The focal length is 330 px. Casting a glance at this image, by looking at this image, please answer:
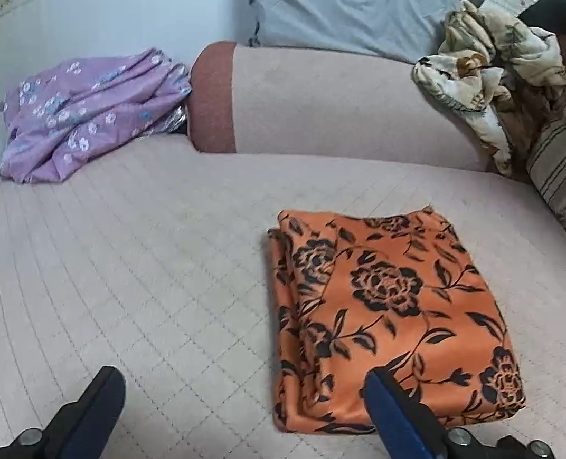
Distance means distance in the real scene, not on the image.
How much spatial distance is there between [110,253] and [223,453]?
10.50 inches

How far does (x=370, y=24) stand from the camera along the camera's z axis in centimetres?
69.9

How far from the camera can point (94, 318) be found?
0.863ft

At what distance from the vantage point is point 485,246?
42.8 centimetres

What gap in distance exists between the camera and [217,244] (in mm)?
368

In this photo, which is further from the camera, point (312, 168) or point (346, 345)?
point (312, 168)

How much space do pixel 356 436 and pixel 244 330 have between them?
0.425ft

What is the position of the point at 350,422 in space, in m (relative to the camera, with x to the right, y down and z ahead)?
(0.049, 0.128, 0.188)

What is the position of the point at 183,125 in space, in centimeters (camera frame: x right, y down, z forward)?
(-21.2, -23.7, 67.0)

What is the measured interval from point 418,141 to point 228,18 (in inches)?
23.72

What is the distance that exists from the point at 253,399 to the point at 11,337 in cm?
25.3

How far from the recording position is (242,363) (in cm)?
23.9

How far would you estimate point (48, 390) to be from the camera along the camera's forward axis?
0.629ft

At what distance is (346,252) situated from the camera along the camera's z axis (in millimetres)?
305

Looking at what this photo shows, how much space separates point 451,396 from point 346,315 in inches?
4.24

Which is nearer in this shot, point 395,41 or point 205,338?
point 205,338

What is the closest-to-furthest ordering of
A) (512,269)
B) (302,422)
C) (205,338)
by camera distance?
(302,422), (205,338), (512,269)

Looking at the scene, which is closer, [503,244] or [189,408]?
[189,408]

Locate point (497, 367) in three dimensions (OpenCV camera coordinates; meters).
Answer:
(0.185, 0.104, 0.210)

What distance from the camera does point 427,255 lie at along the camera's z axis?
313mm

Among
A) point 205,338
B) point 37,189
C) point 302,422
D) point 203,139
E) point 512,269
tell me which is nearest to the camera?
point 302,422

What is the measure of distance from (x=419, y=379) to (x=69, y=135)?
734 millimetres

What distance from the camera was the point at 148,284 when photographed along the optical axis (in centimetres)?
30.5
